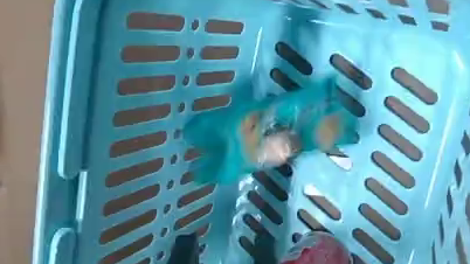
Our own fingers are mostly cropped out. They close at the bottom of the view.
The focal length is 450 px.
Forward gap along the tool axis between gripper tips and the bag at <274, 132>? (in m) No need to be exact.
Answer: 0.18 m along the approach axis.
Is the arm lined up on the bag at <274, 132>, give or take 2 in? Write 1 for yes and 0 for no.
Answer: 1
